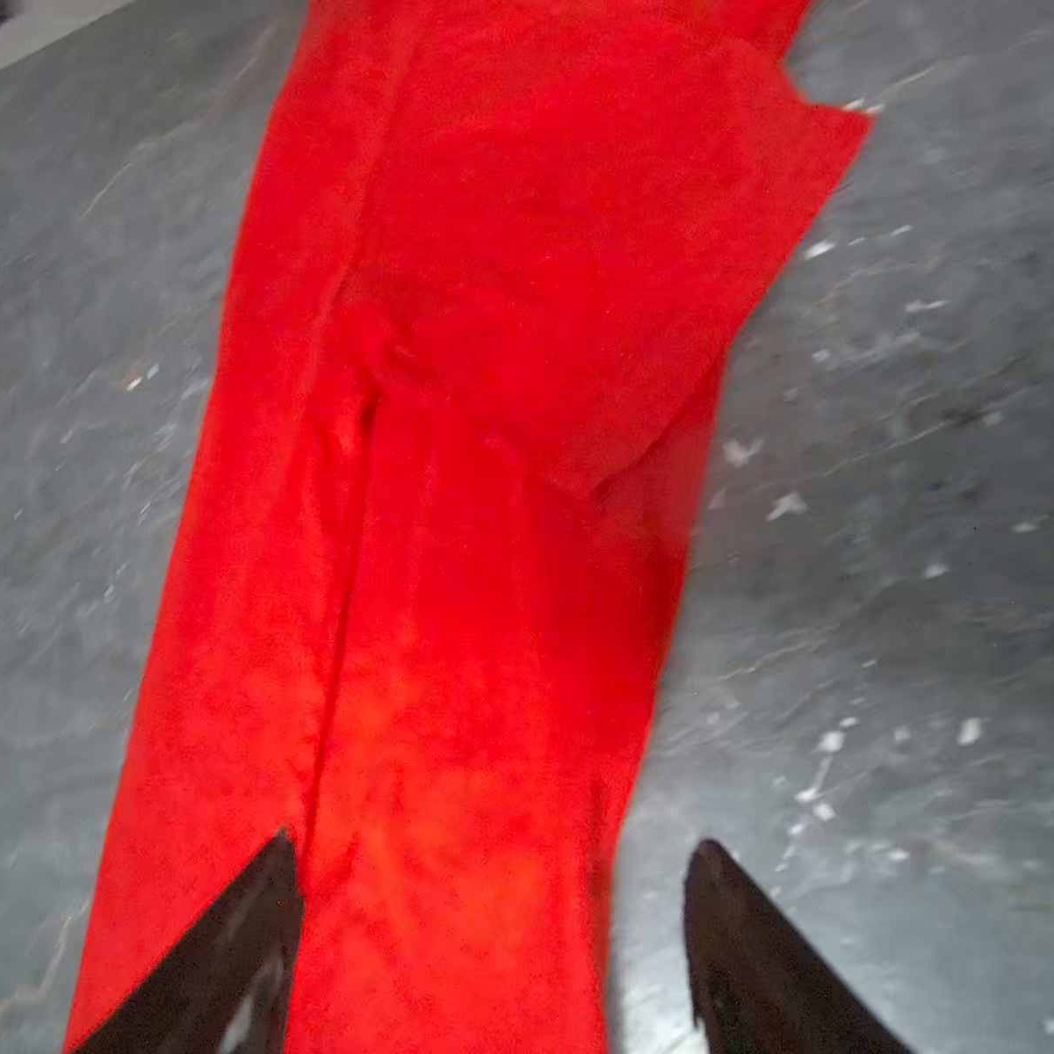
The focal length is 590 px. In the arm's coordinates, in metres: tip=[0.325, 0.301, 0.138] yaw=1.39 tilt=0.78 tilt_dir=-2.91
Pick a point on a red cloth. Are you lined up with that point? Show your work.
Red cloth: at (539, 191)
Spot straight below the gripper: (622, 759)
Gap right in the picture ≈ -0.021 m
Gap up in the picture ≈ 0.214 m
Picture right, in the arm's axes = (cos(yaw), sin(yaw)) = (cos(1.39), sin(1.39)) = (0.180, 0.984)
Picture up, in the arm's axes = (-sin(yaw), cos(yaw)) = (-0.984, 0.180)
Move = gap right × picture right + gap up × picture up = -0.021 × (0.180, 0.984) + 0.214 × (-0.984, 0.180) = (-0.214, 0.018) m
New position = tip + move = (0.325, 0.301) + (-0.214, 0.018) = (0.111, 0.319) m
Length of the move = √((-0.214)² + 0.018²) = 0.215 m
Lined up (within 0.02 m)? 0.215 ≥ 0.02, so no
